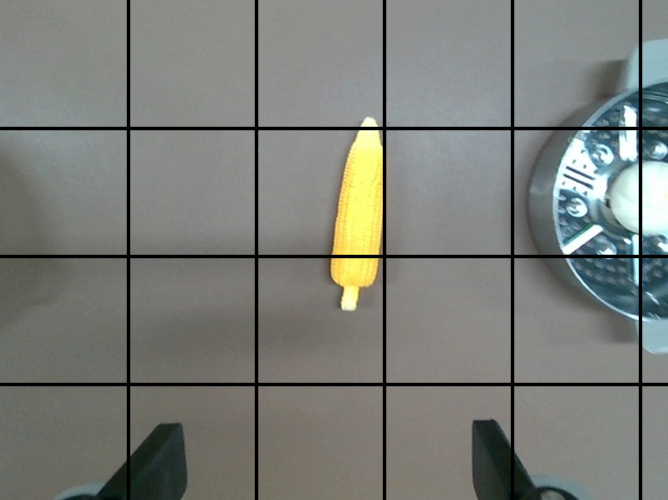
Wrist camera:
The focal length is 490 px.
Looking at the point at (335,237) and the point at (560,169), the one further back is the point at (335,237).
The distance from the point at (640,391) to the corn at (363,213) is 15.4 in.
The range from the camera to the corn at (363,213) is 19.6 in.
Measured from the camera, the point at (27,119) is 21.7 in away.
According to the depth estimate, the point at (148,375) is 22.9 in from the camera.
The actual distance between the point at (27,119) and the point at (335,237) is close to 14.4 in.
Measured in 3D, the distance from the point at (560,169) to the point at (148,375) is 19.8 in.
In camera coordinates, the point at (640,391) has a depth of 21.6 in.
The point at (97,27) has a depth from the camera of 21.0 in.
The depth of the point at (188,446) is 23.2 in.
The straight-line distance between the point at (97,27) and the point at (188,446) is 19.0 in.
